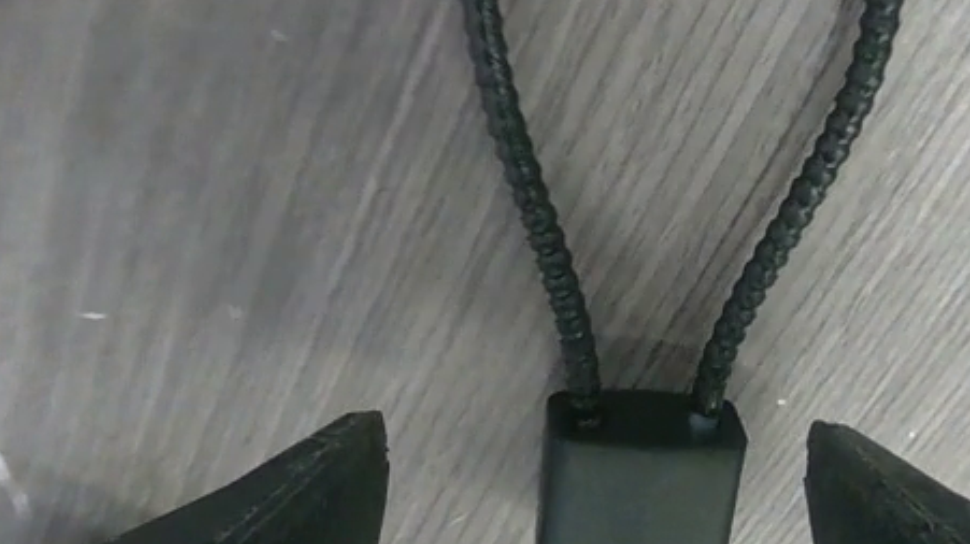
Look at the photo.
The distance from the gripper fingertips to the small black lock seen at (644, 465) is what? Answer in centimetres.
1.1
